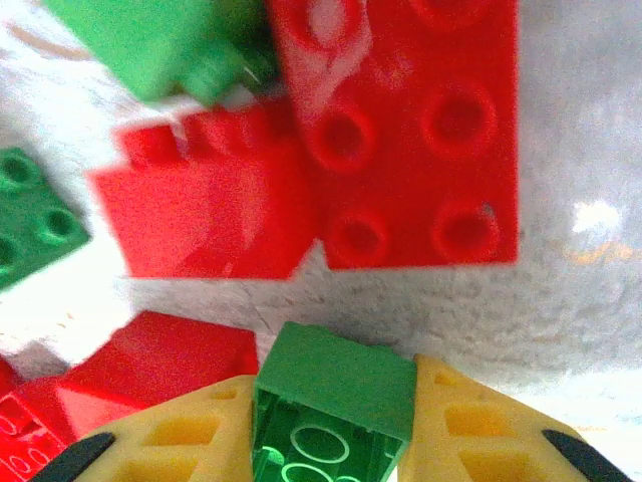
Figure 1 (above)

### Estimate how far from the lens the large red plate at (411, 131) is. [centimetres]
5.4 cm

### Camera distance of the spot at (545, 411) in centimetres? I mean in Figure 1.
9.3 cm

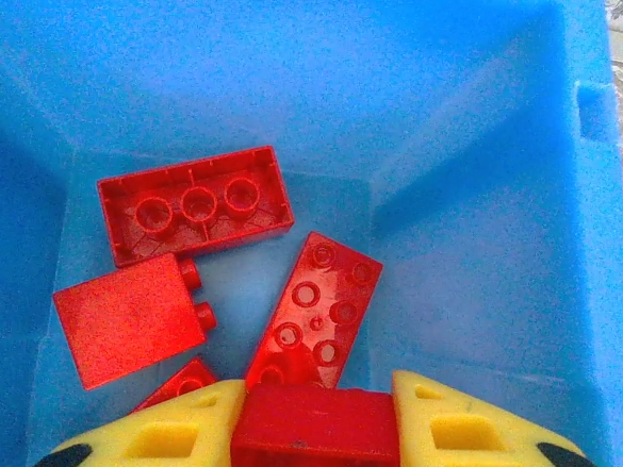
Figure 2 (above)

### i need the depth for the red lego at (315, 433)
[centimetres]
7.3 cm

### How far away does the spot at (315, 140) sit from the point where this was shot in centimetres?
15.9 cm

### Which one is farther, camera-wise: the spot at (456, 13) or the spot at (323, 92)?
the spot at (323, 92)

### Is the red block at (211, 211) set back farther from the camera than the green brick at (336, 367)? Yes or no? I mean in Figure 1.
no

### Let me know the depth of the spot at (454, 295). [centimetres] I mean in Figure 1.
8.7 cm

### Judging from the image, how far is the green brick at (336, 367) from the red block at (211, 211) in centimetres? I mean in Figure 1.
4.7 cm

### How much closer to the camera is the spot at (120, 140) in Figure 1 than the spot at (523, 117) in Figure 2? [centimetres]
3.5 cm

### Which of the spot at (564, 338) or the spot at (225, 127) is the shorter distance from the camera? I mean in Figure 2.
the spot at (564, 338)

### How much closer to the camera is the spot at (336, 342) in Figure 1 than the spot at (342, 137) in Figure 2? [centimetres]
6.4 cm

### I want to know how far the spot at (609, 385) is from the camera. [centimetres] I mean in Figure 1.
8.5 cm

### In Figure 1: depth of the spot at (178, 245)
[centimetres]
6.1 cm

